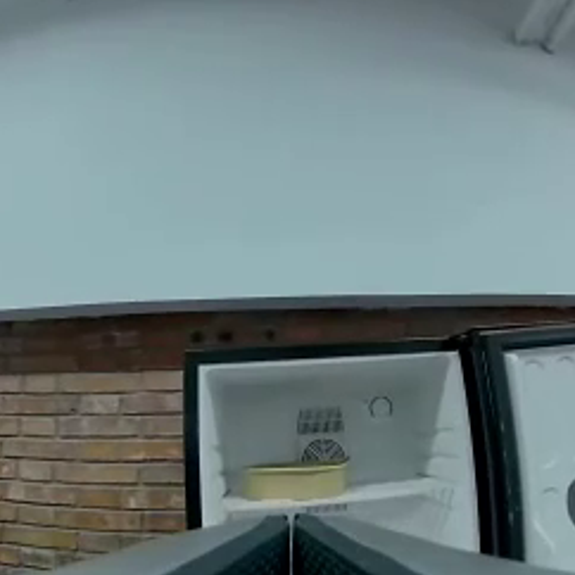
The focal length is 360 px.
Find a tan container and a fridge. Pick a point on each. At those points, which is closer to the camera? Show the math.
Tan container: pixel (276, 483), depth ~ 53.0 cm
Fridge: pixel (466, 436), depth ~ 48.0 cm
Depths: 48.0 < 53.0
Answer: fridge
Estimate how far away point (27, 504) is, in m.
0.801
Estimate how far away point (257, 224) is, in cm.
89.8
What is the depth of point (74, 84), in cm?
101.5
